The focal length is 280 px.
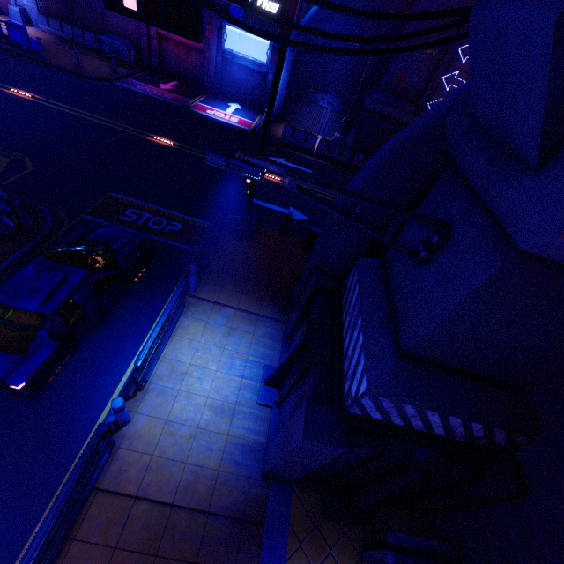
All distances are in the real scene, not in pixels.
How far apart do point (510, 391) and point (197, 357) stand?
6559 mm

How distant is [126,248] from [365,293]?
21.9 ft

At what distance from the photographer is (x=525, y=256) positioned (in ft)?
8.71

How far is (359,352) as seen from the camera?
4.62 metres

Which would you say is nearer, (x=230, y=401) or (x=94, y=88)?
(x=230, y=401)

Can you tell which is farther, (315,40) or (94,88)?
(315,40)

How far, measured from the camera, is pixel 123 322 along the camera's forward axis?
7820mm

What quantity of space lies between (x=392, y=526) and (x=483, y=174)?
23.6 feet

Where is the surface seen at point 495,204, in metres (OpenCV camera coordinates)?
(2.18, -0.79, 2.88)

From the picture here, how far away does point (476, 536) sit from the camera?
5.17 meters

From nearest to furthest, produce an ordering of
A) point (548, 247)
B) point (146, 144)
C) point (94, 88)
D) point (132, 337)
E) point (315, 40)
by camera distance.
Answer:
1. point (548, 247)
2. point (132, 337)
3. point (146, 144)
4. point (94, 88)
5. point (315, 40)

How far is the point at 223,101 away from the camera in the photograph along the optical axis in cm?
2272

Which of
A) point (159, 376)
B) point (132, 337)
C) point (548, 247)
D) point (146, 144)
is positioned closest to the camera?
point (548, 247)

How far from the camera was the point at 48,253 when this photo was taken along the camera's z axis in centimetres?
674

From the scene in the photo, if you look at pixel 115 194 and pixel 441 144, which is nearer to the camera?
pixel 441 144

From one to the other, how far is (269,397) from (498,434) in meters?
4.68

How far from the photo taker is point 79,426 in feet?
19.7

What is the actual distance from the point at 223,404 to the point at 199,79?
26.6 m

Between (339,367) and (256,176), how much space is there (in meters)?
3.64

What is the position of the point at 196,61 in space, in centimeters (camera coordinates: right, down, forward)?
(-687, -1785, 2280)

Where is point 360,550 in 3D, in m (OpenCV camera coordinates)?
(1.60, 5.43, 5.71)

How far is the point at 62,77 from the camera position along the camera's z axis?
57.7ft

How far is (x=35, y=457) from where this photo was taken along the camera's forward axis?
18.0 ft
